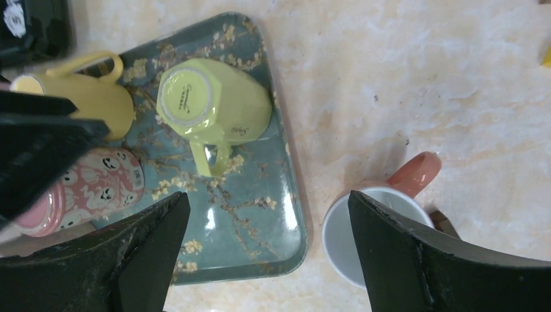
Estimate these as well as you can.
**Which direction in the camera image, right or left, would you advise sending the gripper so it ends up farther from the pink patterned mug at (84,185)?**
right

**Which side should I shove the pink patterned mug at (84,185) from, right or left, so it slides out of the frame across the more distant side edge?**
left

